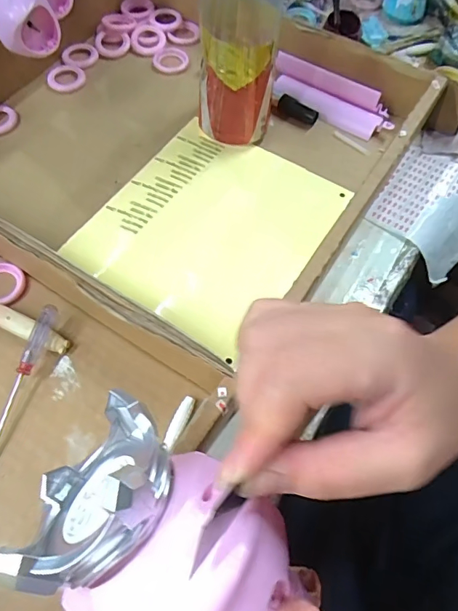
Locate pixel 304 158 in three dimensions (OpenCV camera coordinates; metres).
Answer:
(0.071, -0.137, 0.427)

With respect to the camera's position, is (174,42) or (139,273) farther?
(174,42)

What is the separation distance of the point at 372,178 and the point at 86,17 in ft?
1.25

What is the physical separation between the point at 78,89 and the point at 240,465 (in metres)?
0.43

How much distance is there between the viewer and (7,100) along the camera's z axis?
1.455 ft

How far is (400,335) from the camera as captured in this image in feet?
0.52

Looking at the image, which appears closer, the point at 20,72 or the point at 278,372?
the point at 278,372

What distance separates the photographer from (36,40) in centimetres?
38.5

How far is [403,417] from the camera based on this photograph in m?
0.16

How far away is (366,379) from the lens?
149 millimetres

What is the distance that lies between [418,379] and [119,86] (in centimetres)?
43.2

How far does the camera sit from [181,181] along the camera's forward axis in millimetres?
393

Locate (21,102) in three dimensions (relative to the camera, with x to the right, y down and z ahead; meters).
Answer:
(-0.203, -0.198, 0.444)

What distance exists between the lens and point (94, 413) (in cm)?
31.2

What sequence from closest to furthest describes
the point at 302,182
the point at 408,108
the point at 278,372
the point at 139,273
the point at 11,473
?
the point at 278,372
the point at 11,473
the point at 139,273
the point at 302,182
the point at 408,108

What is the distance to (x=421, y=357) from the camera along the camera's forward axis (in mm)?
156

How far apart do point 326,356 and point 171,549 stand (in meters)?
0.09

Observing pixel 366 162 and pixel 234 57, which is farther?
pixel 366 162

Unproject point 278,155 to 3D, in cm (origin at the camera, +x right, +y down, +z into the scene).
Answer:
(4.6, -14.0, 42.4)

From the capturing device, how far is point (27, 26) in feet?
1.23

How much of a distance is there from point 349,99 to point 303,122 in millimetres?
53

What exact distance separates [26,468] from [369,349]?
24.7 centimetres

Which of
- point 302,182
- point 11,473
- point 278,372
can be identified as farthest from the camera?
point 302,182
